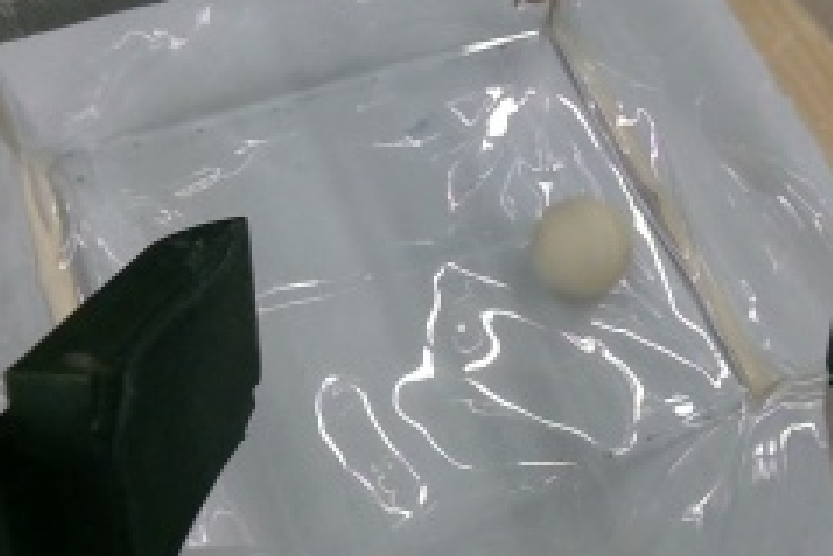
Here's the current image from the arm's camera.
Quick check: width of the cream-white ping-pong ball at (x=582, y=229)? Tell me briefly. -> The physical width of the cream-white ping-pong ball at (x=582, y=229) comes out to 43 mm.
